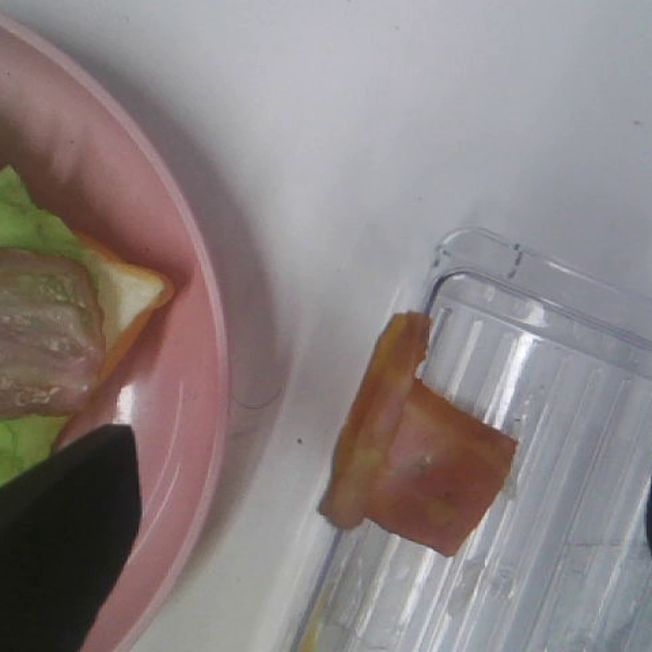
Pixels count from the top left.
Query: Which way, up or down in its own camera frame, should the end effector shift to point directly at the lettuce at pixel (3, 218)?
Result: up
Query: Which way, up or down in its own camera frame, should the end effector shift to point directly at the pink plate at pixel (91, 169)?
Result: up
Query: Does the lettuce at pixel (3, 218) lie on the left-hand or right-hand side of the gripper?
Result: left
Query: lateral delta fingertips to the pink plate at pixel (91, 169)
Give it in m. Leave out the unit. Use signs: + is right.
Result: -0.086
